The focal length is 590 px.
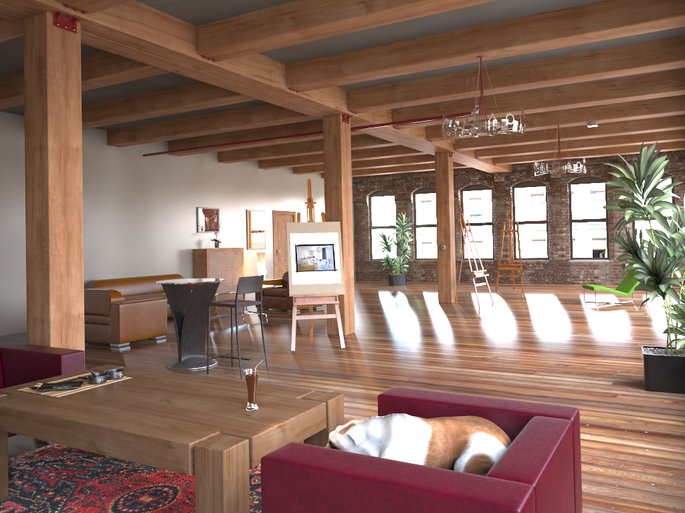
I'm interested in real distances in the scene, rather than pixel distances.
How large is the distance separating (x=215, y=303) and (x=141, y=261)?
5889mm

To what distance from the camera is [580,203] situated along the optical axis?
15.5 m

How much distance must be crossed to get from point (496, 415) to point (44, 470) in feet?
8.62

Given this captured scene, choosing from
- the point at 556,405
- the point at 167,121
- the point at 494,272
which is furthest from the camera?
the point at 494,272

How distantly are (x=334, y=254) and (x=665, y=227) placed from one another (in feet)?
12.7

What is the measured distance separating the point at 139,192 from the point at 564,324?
7857mm

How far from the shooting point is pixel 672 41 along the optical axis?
6.25m

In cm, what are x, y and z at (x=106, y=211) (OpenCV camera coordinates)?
(-422, -32, 1059)

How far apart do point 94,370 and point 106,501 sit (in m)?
0.90

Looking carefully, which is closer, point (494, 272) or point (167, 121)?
point (167, 121)

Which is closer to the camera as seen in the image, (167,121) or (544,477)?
(544,477)

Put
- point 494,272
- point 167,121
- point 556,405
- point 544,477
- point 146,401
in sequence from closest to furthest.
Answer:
point 544,477, point 556,405, point 146,401, point 167,121, point 494,272

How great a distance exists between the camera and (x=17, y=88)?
7060 mm

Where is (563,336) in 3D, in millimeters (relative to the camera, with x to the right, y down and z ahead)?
(2897, 1406, 7765)

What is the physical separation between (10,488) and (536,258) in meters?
14.6

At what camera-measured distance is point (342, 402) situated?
2946mm

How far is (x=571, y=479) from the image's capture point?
2.27 metres

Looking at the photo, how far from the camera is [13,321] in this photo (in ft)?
29.7

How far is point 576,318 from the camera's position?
944cm

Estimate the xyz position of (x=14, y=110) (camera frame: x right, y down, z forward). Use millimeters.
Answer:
(-4946, -1791, 8933)

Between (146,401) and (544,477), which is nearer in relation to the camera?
(544,477)

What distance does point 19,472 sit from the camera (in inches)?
135

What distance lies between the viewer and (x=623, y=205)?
4.93 m
